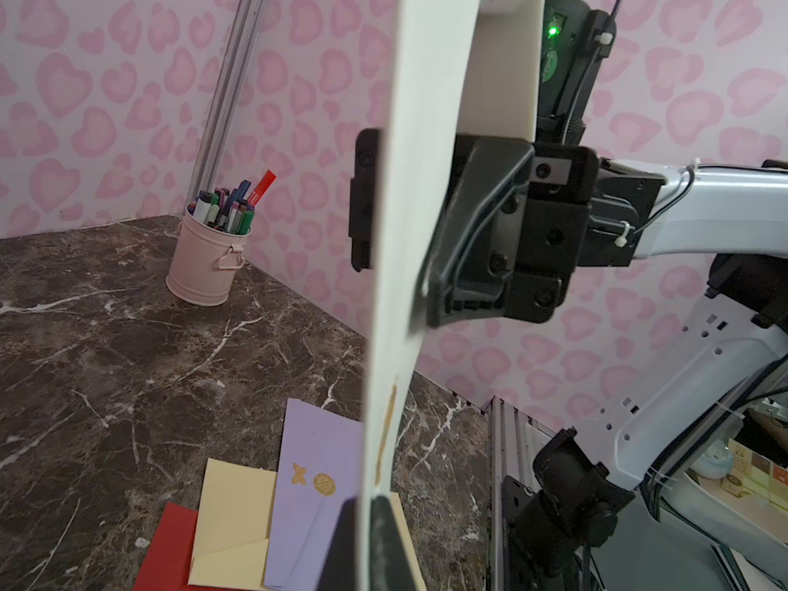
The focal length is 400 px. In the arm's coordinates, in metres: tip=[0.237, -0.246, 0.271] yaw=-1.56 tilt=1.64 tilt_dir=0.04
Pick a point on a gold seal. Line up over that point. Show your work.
Gold seal: pixel (325, 485)
Spot straight below the gripper: (366, 518)
Offset right in the picture ≈ 0.072 m (measured parallel to the ground, though from here the point appears left of the landing spot)
Offset up in the picture ≈ 0.255 m
Picture right, in the arm's axes = (cos(yaw), sin(yaw)) = (cos(-1.56), sin(-1.56)) = (0.011, -1.000)
Picture up, in the arm's axes = (-sin(yaw), cos(yaw)) = (1.000, 0.011)
Move = offset right * picture right + offset up * picture up = 0.072 * (0.011, -1.000) + 0.255 * (1.000, 0.011) = (0.256, -0.069) m
Target = tip + move = (0.237, -0.246) + (0.256, -0.069) = (0.493, -0.315) m
Length of the move = sqrt(0.256^2 + (-0.069)^2) = 0.265 m
Lined up before moving (within 0.02 m)? 0.265 >= 0.02, so no
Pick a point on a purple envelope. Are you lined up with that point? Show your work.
Purple envelope: pixel (321, 451)
Spot straight below the gripper: (366, 518)
Offset right in the picture ≈ 0.062 m (measured parallel to the ground, though from here the point appears left of the landing spot)
Offset up in the picture ≈ 0.298 m
Picture right, in the arm's axes = (cos(yaw), sin(yaw)) = (cos(-1.56), sin(-1.56)) = (0.011, -1.000)
Picture up, in the arm's axes = (-sin(yaw), cos(yaw)) = (1.000, 0.011)
Move = offset right * picture right + offset up * picture up = 0.062 * (0.011, -1.000) + 0.298 * (1.000, 0.011) = (0.299, -0.059) m
Target = tip + move = (0.237, -0.246) + (0.299, -0.059) = (0.536, -0.305) m
Length of the move = sqrt(0.299^2 + (-0.059)^2) = 0.305 m
Lined up (within 0.02 m)? 0.305 >= 0.02, so no
